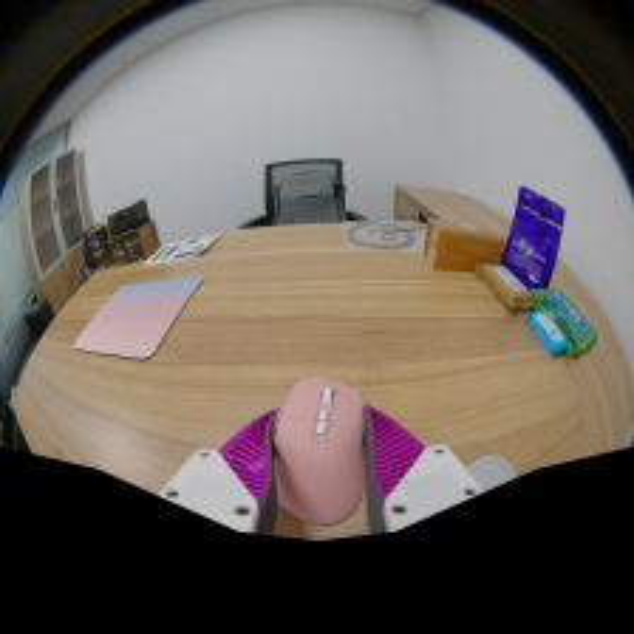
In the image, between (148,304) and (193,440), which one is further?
(148,304)

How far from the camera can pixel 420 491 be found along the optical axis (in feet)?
0.214

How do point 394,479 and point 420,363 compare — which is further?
point 420,363

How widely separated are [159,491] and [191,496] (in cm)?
15.3

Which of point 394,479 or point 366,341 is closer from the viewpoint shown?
point 394,479

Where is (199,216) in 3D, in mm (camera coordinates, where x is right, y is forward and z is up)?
(-900, 1628, 763)

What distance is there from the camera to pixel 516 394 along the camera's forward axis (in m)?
0.192

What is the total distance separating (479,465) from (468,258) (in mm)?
357

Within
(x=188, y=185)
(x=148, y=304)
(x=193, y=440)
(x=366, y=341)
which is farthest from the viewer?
(x=188, y=185)

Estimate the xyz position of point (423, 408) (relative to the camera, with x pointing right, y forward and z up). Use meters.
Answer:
(0.098, 0.203, -0.086)

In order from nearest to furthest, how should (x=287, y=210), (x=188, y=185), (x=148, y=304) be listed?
(x=148, y=304) < (x=287, y=210) < (x=188, y=185)

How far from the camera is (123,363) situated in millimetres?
263

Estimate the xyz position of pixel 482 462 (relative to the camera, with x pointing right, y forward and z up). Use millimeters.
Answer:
(143, 147, -127)

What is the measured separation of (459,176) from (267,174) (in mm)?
1175

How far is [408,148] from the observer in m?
1.299

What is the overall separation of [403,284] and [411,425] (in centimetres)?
23.5

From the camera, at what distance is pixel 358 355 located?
26.3 cm

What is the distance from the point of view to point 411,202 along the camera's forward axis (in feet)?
3.122

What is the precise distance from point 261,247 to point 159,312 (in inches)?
10.38

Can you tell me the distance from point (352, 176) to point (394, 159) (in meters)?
0.325

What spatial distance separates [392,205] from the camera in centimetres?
155.9

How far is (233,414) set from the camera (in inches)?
8.34

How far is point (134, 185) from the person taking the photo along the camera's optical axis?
1384 mm
